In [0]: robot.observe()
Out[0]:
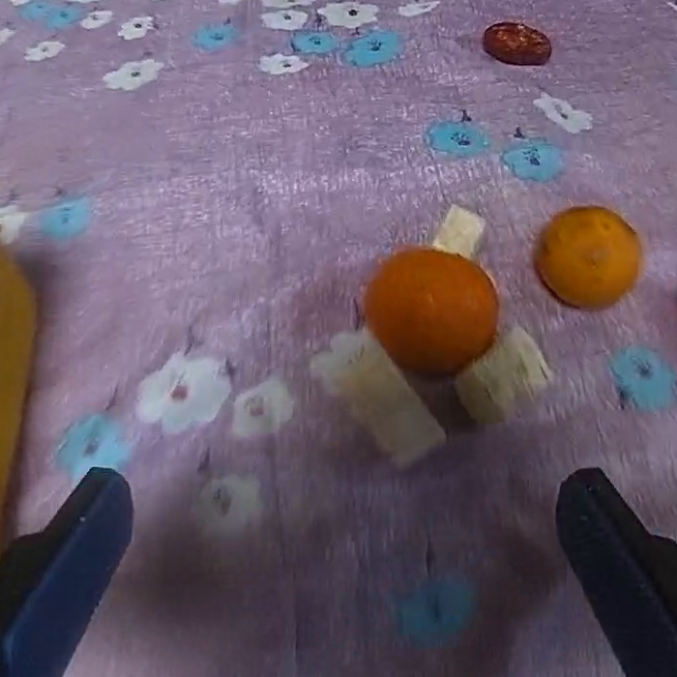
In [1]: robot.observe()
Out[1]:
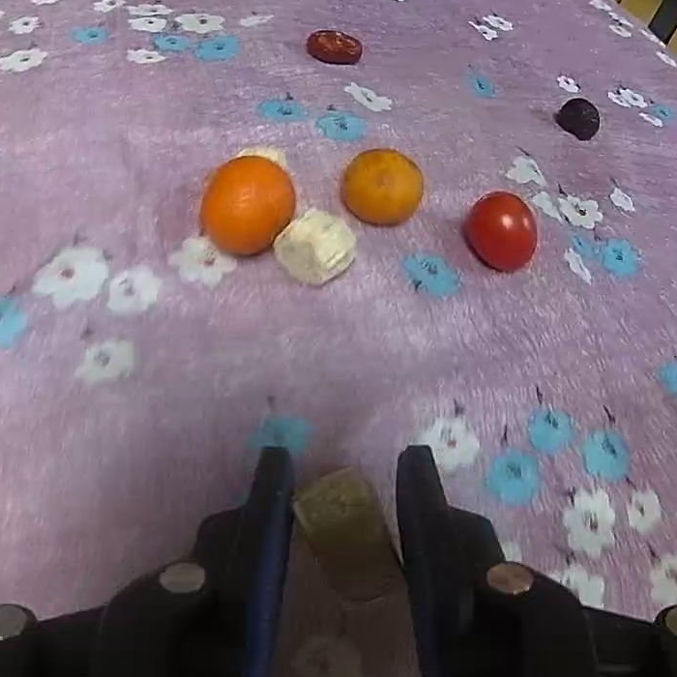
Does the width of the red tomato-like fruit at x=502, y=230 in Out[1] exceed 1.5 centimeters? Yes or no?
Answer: Yes.
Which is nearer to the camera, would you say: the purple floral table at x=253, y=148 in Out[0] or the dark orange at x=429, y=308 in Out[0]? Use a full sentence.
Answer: Of the purple floral table at x=253, y=148 in Out[0] and the dark orange at x=429, y=308 in Out[0], the lower depth value goes to the dark orange.
